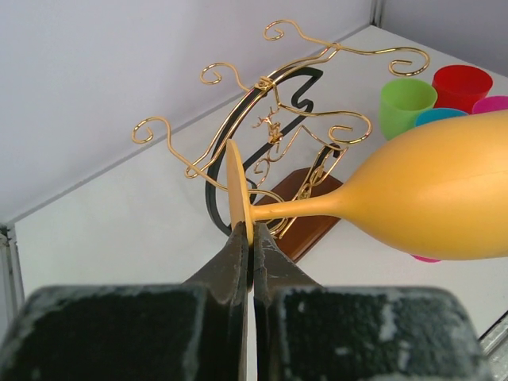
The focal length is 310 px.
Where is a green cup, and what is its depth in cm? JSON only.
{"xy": [406, 97], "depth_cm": 51.9}
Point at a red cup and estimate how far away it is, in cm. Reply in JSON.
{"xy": [461, 85], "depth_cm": 51.2}
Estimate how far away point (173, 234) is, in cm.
60.2
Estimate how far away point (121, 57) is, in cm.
63.6
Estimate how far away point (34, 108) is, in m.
0.604
